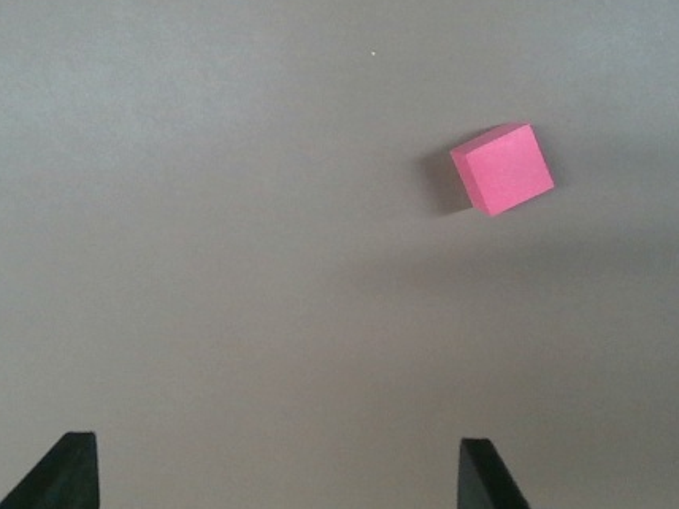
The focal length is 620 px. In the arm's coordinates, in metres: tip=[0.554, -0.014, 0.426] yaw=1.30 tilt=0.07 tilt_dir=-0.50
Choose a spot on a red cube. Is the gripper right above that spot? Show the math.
Red cube: at (503, 168)
Going straight down, the gripper lands at: (313, 236)
Error right in the picture ~ 0.162 m
Error up in the picture ~ 0.063 m
Picture right, in the arm's axes = (cos(yaw), sin(yaw)) = (cos(1.30), sin(1.30)) = (0.267, 0.964)
Picture up, in the arm's axes = (-sin(yaw), cos(yaw)) = (-0.964, 0.267)
Move = error right * picture right + error up * picture up = 0.162 * (0.267, 0.964) + 0.063 * (-0.964, 0.267) = (-0.017, 0.173) m
Goal = tip + move = (0.554, -0.014) + (-0.017, 0.173) = (0.537, 0.159) m
Length of the move = sqrt((-0.017)**2 + 0.173**2) = 0.174 m
Lined up (within 0.02 m)? 0.174 >= 0.02, so no
